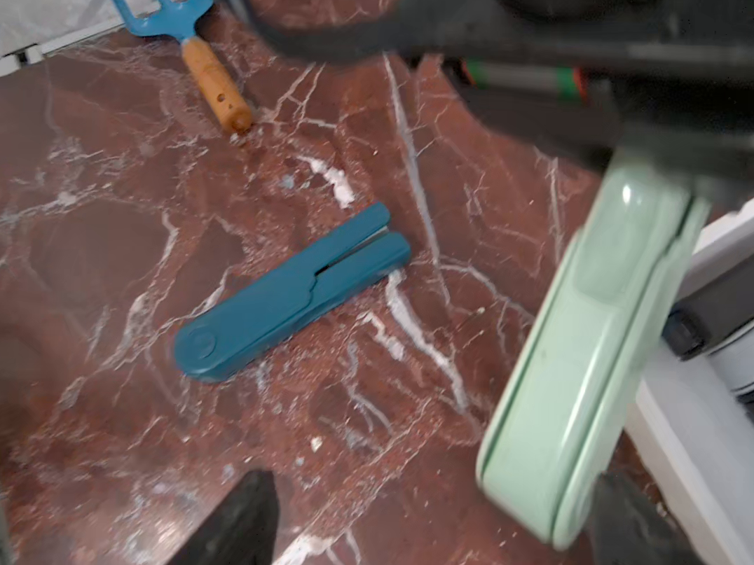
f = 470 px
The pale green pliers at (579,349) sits 0.052 metres from the gripper's fingertips.
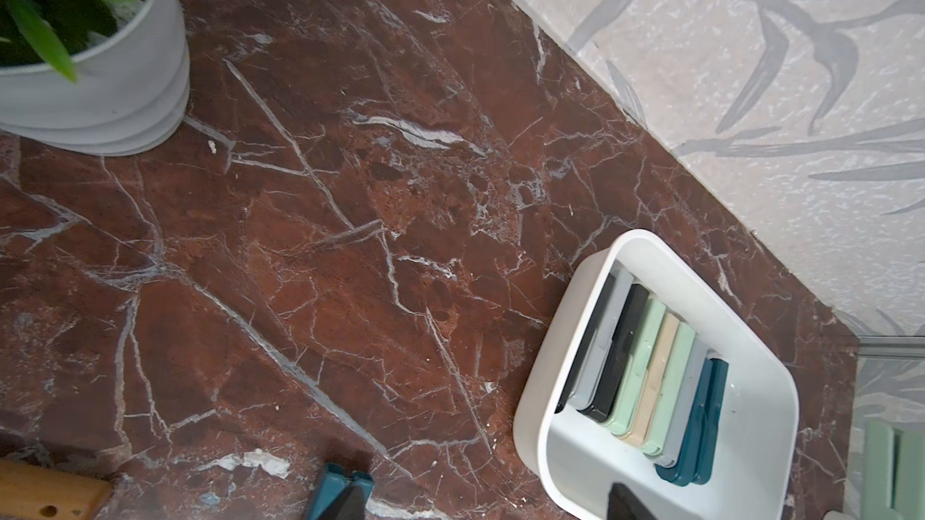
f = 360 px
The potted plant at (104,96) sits 0.232 metres from the gripper's fingertips.
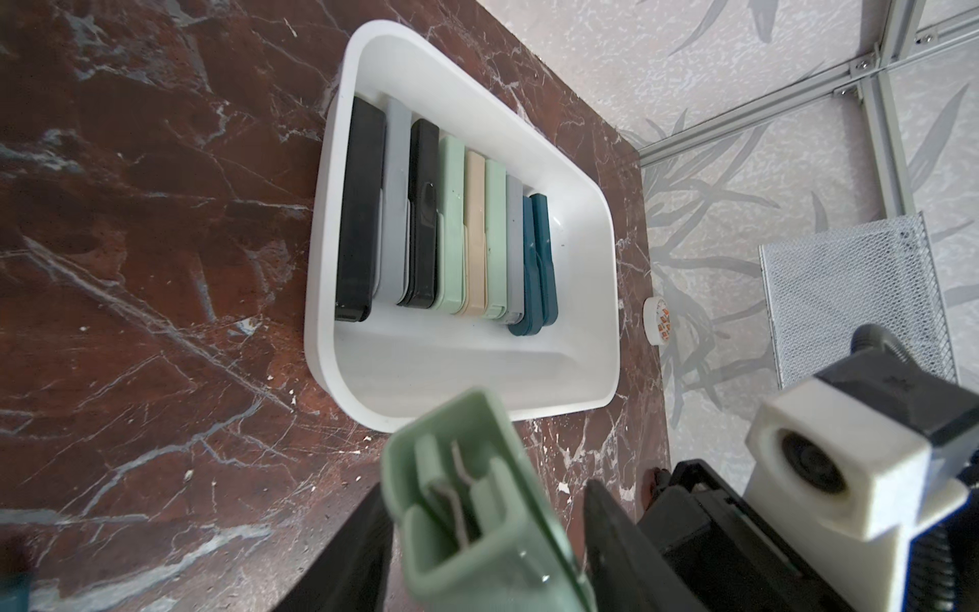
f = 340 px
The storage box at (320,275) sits 0.134 metres from the gripper's fingertips.
